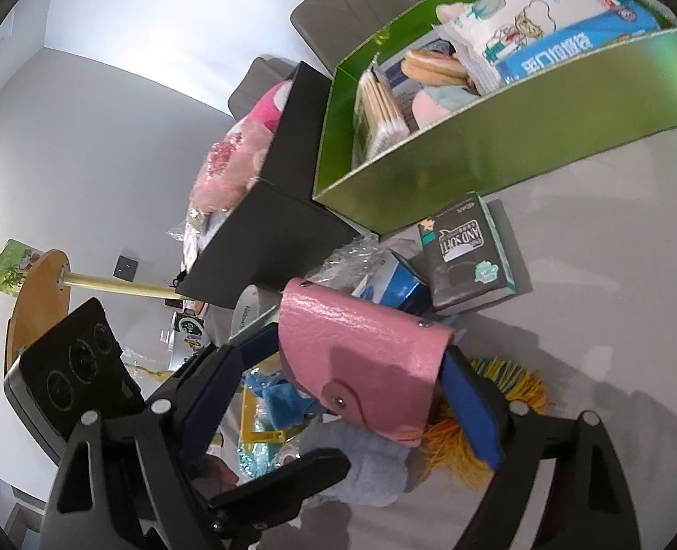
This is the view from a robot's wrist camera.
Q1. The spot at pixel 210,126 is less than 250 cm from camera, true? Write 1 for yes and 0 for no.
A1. 1

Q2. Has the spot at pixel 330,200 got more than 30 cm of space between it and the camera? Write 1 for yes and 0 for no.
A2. 0

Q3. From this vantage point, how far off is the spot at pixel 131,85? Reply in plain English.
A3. About 89.2 cm.

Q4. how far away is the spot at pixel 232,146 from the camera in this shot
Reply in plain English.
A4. Roughly 22.5 cm from the viewpoint.

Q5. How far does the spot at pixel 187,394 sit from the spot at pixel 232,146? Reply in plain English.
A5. Around 22.3 cm, point to point.

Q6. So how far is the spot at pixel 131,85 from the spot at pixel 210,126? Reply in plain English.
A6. Roughly 54.9 cm.

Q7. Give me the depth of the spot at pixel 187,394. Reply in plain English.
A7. It's about 7.3 cm away.

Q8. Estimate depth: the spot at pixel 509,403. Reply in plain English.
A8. Somewhere near 6.9 cm.

